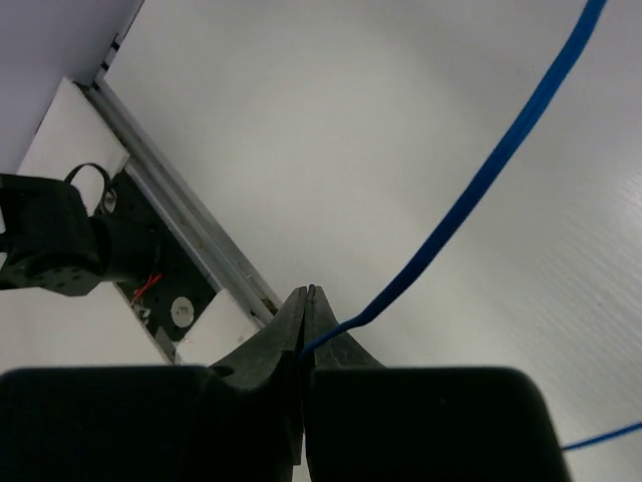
Is the spot at pixel [327, 311] nearer the camera than the spot at pixel [275, 156] is?
a. No
b. Yes
b
What's the depth to the spot at pixel [291, 67]?
a. 0.939 metres
b. 0.340 metres
c. 1.560 metres
d. 0.565 metres
b
how much further is the spot at pixel [409, 52] than the spot at pixel [299, 357] from the cam
a. 0.203 metres
b. 0.096 metres
c. 0.429 metres
a
distance camera the spot at pixel [435, 305]
a. 0.400 metres
b. 0.270 metres
b
